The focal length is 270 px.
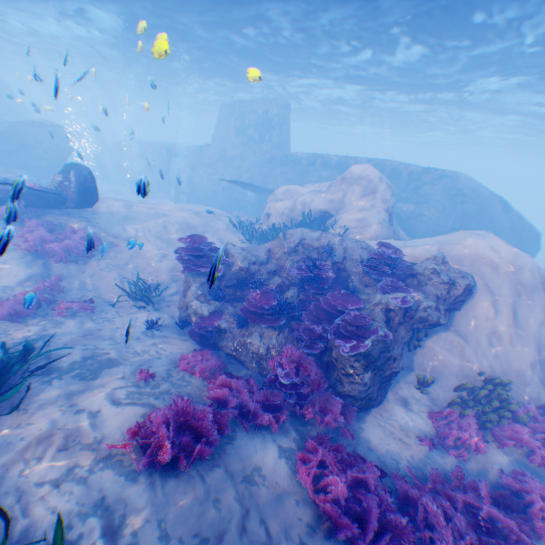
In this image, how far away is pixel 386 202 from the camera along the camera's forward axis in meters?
13.9

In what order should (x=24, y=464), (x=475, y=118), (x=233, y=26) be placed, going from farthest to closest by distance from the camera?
(x=475, y=118) → (x=233, y=26) → (x=24, y=464)

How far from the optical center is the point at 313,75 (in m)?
23.2

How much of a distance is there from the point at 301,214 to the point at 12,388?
12.3 m

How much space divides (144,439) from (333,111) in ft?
134

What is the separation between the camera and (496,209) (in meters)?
17.5

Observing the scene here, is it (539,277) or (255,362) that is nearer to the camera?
(255,362)

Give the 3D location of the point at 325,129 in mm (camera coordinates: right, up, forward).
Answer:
(10455, 28020, 53531)

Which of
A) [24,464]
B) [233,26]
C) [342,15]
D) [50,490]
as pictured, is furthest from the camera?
[233,26]

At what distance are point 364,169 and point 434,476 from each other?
13605 millimetres

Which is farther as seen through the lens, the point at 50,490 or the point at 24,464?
the point at 24,464

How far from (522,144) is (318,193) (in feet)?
144

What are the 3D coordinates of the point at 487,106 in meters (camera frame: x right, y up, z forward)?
(19.42, 15.03, 24.61)

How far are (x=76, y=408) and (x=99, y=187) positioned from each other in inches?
1349

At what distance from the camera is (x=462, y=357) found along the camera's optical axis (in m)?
7.98

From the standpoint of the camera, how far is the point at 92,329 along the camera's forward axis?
809 centimetres

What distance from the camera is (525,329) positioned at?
811cm

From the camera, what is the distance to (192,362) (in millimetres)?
6875

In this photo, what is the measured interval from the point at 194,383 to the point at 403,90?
2861 cm

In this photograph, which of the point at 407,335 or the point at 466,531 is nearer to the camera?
the point at 466,531

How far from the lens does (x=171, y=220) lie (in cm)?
1383

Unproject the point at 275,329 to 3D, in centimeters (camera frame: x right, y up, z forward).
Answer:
(8, -157, 757)

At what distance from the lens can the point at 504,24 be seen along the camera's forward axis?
1254 cm
